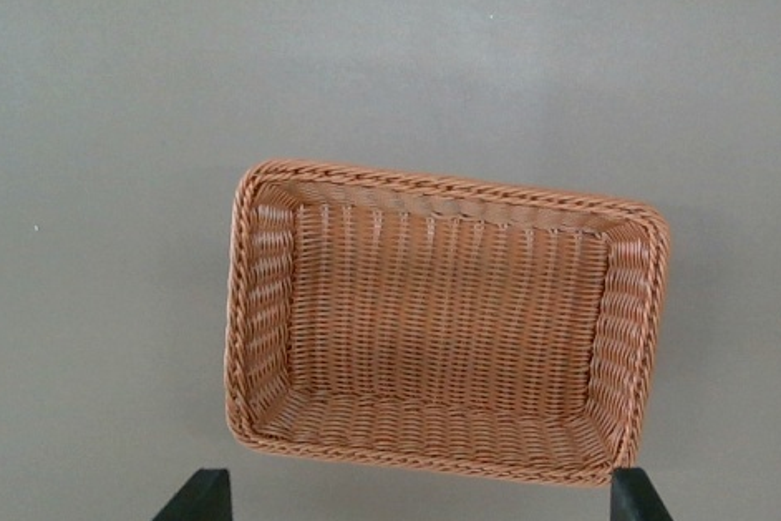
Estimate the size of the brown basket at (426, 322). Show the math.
Real span ~ 34.5 cm
Edges: (229, 300), (654, 347)
Span in pixels = sqrt((654 - 229)**2 + (347 - 300)**2) = 428 px
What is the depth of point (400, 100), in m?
0.55
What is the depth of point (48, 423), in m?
0.59
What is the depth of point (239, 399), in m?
0.53
